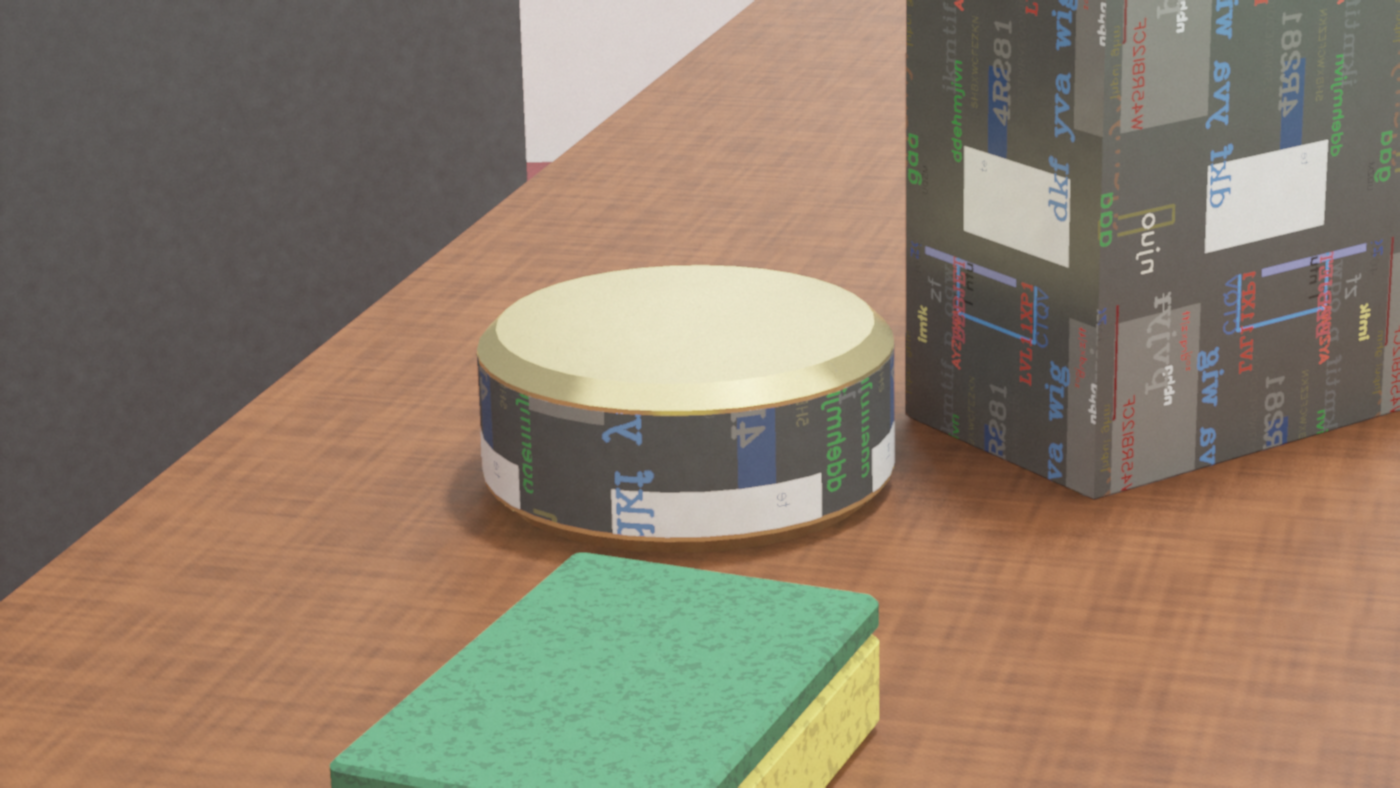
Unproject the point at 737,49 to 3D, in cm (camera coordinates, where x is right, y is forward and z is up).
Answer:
(1.3, 98.4, 11.6)

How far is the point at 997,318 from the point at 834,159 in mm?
248

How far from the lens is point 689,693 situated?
0.456m

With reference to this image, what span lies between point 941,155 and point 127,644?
0.197 metres

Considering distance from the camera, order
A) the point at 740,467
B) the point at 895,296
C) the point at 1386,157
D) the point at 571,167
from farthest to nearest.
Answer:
1. the point at 571,167
2. the point at 895,296
3. the point at 1386,157
4. the point at 740,467

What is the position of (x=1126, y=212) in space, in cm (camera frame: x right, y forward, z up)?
(8.4, 57.7, 3.6)

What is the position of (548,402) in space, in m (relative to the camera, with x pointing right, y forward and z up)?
(-0.029, 0.568, -0.002)

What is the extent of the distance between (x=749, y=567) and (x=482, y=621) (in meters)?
0.055

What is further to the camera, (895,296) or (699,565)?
(895,296)

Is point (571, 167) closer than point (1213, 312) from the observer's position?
No

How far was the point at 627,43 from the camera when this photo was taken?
132.07 inches

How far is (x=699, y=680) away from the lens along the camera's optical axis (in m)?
0.461

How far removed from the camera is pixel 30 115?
1007mm

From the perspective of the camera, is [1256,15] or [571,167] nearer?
[1256,15]

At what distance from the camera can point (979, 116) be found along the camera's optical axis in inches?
23.56

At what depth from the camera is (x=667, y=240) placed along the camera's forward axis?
2.541 ft

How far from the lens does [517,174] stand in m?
1.496

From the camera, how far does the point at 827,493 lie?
0.575 meters

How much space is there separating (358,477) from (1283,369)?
19.5 centimetres

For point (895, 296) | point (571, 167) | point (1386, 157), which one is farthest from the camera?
point (571, 167)

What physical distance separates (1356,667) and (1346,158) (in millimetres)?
134

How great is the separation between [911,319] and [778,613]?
161 mm

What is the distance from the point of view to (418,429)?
64.2cm
